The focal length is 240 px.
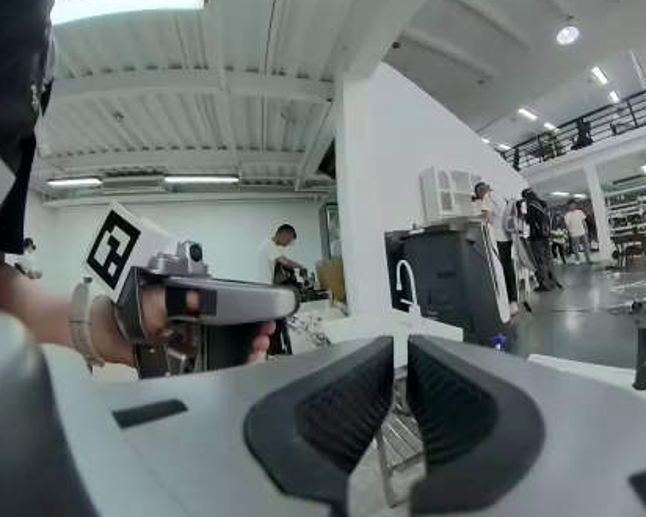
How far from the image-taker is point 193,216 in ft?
15.78

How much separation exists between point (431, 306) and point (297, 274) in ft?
5.79

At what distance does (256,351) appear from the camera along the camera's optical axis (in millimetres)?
210

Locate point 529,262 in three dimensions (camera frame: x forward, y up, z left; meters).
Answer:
(1.837, -0.112, -2.068)

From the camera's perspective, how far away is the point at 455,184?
2619 millimetres

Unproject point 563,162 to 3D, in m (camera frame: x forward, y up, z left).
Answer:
(3.291, 2.125, -5.387)

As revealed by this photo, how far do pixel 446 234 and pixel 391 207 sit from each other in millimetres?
1360

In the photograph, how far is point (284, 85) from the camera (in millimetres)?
1993

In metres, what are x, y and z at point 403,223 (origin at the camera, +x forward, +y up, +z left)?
(2.662, 0.410, -0.938)

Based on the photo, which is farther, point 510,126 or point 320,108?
point 510,126

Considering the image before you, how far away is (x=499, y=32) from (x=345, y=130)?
5403 millimetres

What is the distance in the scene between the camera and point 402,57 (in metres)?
4.25

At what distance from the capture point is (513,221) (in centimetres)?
189.6

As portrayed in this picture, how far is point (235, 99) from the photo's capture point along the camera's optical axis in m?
2.30

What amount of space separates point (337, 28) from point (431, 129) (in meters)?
2.06

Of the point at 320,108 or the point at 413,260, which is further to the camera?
the point at 320,108

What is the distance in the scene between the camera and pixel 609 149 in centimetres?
215.4

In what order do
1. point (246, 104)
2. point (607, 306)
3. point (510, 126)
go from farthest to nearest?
point (510, 126)
point (246, 104)
point (607, 306)

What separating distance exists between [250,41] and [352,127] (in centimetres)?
117.7

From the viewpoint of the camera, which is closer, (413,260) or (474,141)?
(413,260)

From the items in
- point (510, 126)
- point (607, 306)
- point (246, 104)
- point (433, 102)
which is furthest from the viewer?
point (510, 126)

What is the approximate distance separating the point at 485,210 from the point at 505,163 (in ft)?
7.53

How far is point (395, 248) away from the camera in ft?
6.31
